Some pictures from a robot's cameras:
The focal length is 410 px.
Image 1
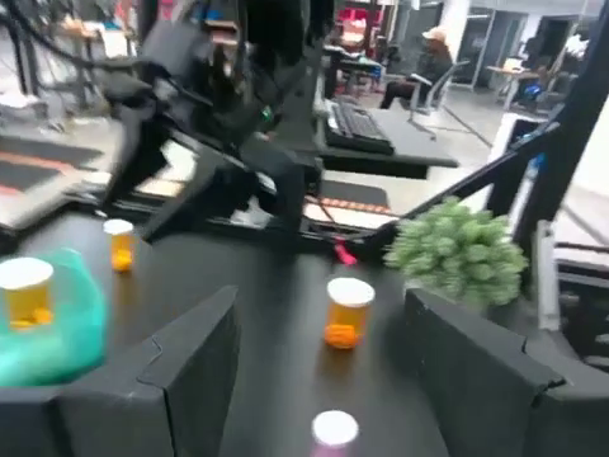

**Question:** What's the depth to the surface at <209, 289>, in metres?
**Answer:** Approx. 0.508m

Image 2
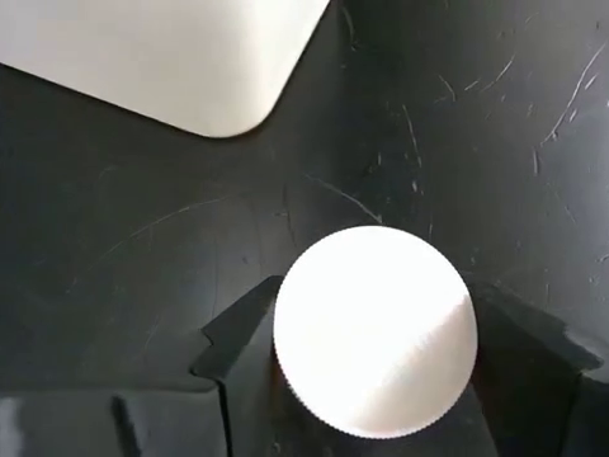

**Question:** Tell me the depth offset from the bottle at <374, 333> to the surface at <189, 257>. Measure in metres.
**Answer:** Approx. 0.087m

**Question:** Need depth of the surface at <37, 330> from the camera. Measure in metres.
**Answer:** Approx. 0.172m

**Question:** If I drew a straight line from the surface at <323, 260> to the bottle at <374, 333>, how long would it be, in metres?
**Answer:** Approx. 0.021m

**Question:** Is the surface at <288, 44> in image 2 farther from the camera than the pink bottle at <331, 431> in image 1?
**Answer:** Nope

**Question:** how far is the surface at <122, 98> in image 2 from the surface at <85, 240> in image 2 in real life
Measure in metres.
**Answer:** Approx. 0.069m

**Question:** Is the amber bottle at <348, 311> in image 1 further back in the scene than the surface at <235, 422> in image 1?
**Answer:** Yep

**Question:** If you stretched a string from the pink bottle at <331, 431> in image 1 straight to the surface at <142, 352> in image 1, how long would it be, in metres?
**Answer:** Approx. 0.250m

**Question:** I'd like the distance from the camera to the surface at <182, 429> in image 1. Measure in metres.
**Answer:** Approx. 0.063m

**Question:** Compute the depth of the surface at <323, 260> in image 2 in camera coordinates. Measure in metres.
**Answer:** Approx. 0.101m

